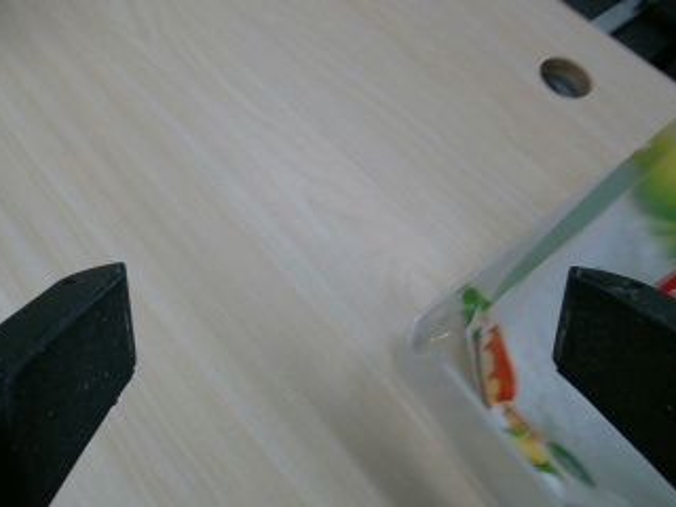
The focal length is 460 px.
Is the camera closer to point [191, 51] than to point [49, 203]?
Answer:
no
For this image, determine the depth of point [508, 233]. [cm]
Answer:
35.4 cm, roughly.
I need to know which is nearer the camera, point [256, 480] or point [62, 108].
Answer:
The nearer one is point [256, 480].
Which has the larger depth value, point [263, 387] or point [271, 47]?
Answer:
The farther one is point [271, 47].
